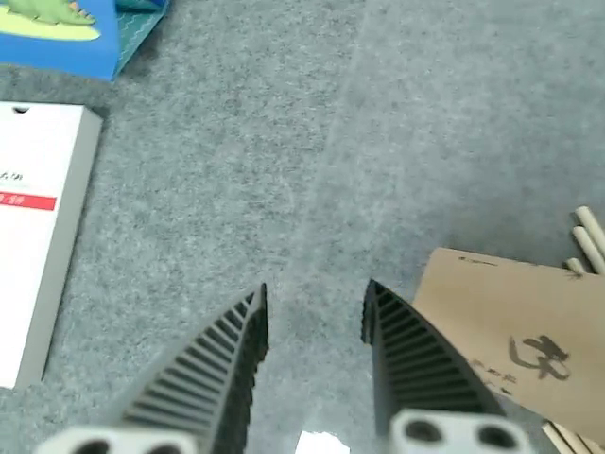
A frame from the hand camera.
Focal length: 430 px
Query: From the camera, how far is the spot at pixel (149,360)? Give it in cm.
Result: ~27 centimetres
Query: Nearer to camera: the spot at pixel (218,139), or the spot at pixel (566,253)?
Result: the spot at pixel (566,253)
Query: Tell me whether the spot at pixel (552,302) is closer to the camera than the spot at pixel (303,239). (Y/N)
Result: Y
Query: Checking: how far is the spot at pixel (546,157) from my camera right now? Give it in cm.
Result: ~24 centimetres
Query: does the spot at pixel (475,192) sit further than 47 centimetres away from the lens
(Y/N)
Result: N
